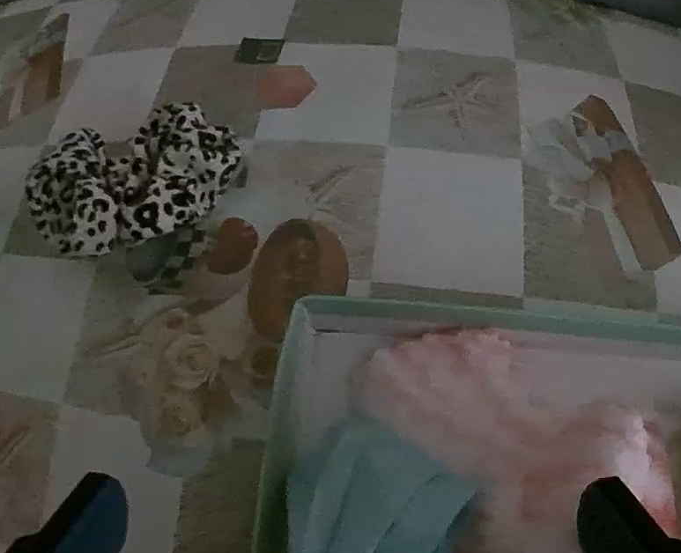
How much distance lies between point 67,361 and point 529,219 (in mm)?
212

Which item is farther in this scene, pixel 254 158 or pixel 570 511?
pixel 254 158

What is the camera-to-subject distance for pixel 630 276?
21.3cm

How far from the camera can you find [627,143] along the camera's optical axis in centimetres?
24.1

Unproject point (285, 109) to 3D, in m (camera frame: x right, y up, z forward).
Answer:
(-0.027, 0.083, 0.259)

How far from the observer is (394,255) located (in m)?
0.223

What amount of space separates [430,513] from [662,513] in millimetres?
88

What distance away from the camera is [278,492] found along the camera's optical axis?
168 millimetres

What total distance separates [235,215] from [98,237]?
62mm

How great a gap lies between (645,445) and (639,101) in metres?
0.202

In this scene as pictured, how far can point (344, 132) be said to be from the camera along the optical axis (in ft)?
0.822

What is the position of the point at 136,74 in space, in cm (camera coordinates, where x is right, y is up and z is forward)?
(-11.7, 11.8, 28.1)

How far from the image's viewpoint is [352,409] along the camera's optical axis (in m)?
0.195

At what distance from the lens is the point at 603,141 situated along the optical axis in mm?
242

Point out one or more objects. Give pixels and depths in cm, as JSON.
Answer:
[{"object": "blue mask", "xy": [382, 544], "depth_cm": 12.8}]

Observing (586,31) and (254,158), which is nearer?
(254,158)

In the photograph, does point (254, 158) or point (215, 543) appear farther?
point (254, 158)

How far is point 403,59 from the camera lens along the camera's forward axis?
0.882 feet
